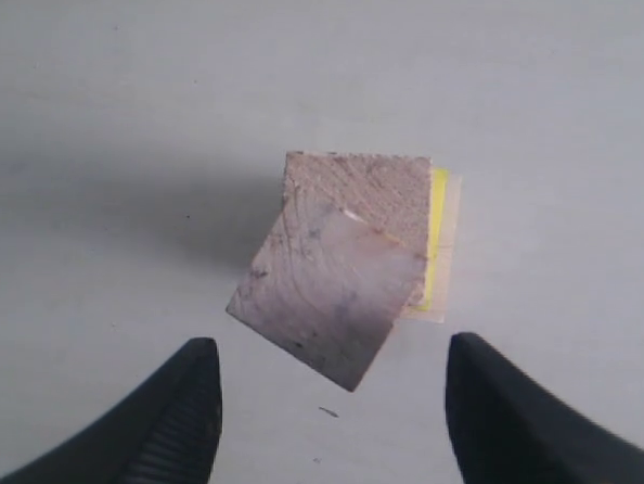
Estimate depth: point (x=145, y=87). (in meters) 0.396
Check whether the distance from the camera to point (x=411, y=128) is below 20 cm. No.
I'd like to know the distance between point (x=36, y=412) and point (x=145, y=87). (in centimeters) 25.1
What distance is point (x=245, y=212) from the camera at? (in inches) 14.9
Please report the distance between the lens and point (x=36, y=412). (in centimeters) 39.8
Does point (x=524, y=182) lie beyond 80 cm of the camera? No.
